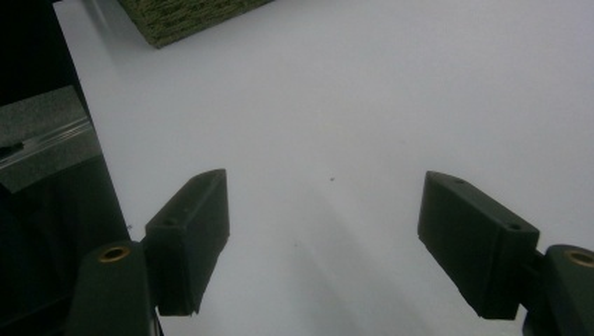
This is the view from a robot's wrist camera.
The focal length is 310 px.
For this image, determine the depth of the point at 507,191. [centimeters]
Roughly 19.7 centimetres.
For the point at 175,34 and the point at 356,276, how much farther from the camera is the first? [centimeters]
About 14.9 centimetres.
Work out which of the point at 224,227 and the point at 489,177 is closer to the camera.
the point at 224,227
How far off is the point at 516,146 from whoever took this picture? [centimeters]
21.7 centimetres or so.
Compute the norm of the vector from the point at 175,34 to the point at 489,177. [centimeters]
approx 32.0 centimetres
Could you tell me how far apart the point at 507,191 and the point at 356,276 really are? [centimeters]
Close to 11.6 centimetres.
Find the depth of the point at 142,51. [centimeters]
It's about 32.5 centimetres away.
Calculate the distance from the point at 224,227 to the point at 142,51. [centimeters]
Close to 30.5 centimetres.
